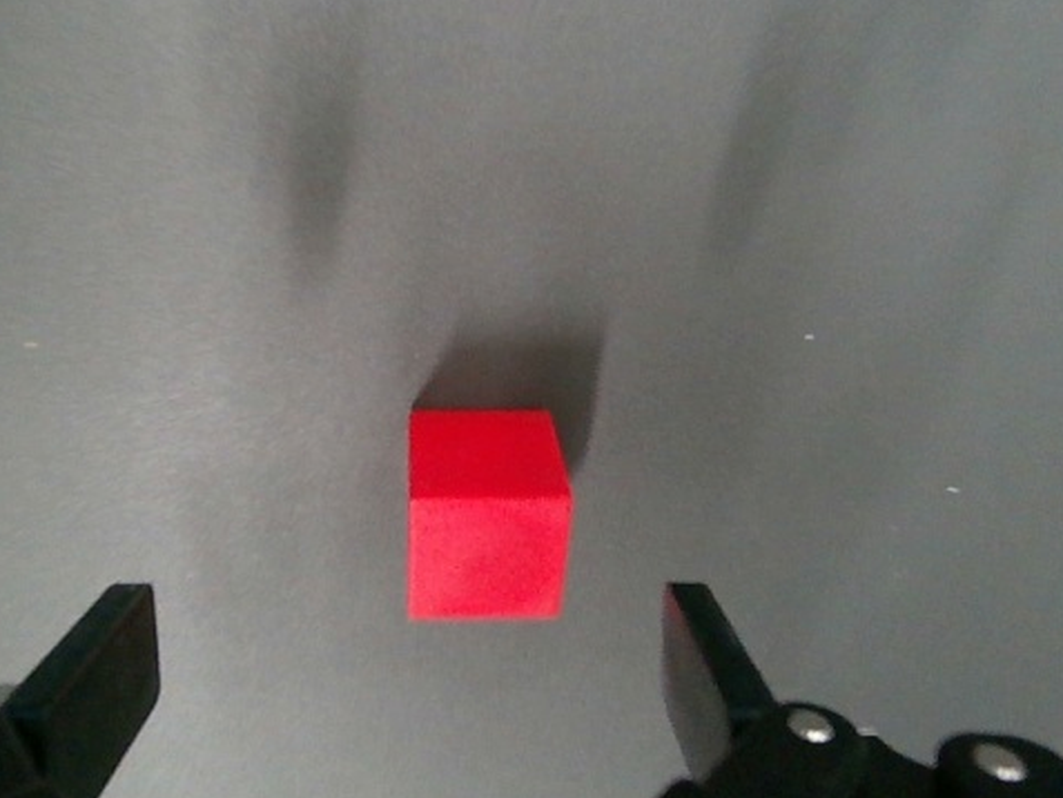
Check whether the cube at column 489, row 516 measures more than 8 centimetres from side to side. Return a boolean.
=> false
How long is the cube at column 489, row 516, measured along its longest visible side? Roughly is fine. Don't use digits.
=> five centimetres
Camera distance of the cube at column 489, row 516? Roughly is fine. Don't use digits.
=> eighteen centimetres
